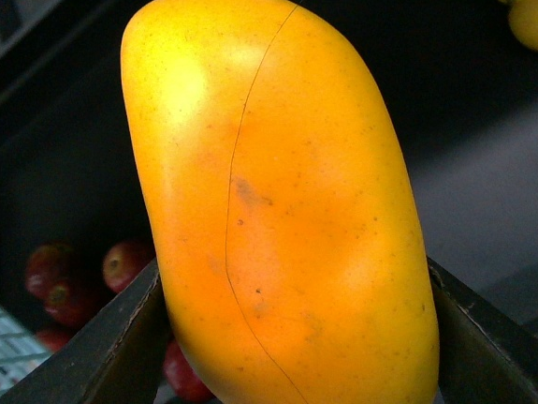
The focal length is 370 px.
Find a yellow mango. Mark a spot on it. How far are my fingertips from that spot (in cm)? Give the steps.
Where the fingertips would meet: at (294, 267), depth ~ 10.0 cm
Yellow mango: at (283, 170), depth ~ 6.9 cm
Forward = object depth - fingertip depth = 6.9 - 10.0 = -3.1 cm
Right of the fingertips ~ -0.4 cm
Down from the fingertips ~ -2.5 cm
Total distance = sqrt(forward**2 + right**2 + down**2) = sqrt((-3.1)**2 + (-0.4)**2 + (-2.5)**2) = 4.0 cm
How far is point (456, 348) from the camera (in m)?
0.077
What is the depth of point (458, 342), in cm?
7.7
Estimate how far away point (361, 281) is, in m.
0.068
